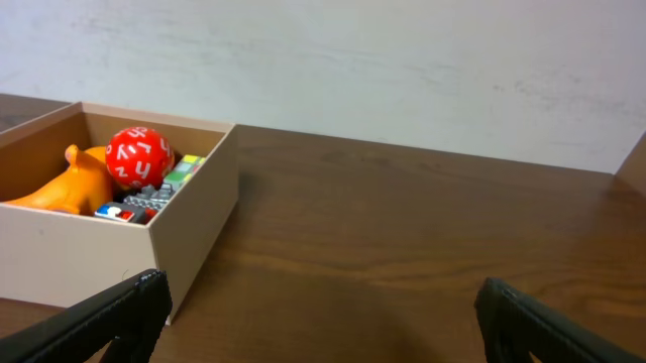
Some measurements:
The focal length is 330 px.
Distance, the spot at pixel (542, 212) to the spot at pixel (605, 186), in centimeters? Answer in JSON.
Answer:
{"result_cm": 21.3}
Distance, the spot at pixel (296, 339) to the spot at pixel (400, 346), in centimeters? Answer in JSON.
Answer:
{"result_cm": 8.6}
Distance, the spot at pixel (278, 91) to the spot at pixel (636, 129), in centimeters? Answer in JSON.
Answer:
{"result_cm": 64.2}
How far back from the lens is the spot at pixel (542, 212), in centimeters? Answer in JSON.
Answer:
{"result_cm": 47.5}
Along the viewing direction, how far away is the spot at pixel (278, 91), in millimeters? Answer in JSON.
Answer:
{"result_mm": 581}
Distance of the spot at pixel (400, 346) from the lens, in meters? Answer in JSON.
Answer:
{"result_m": 0.268}
